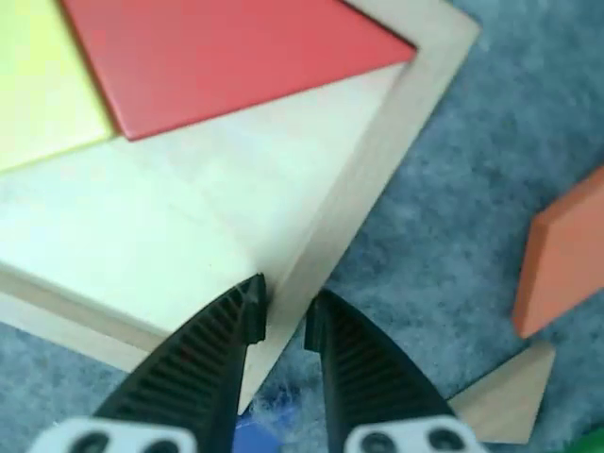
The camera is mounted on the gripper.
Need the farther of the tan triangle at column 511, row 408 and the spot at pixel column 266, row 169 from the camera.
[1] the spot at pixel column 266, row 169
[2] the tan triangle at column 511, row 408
2
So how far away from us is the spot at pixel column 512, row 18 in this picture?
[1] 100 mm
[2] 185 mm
1
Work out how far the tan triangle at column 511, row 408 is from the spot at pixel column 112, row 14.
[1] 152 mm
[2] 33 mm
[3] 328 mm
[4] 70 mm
1
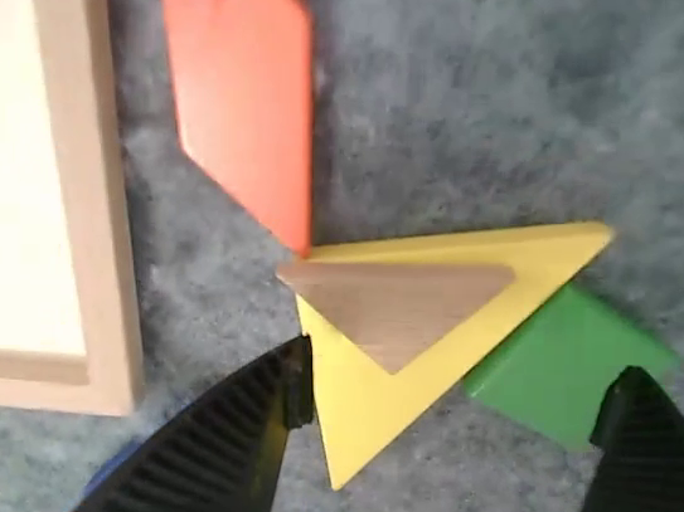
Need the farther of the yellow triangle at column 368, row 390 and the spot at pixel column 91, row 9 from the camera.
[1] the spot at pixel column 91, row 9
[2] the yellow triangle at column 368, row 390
2
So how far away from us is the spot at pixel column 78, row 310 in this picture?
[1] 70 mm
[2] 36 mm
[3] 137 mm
3
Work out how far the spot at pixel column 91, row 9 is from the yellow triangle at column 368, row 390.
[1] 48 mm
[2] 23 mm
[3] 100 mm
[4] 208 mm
3
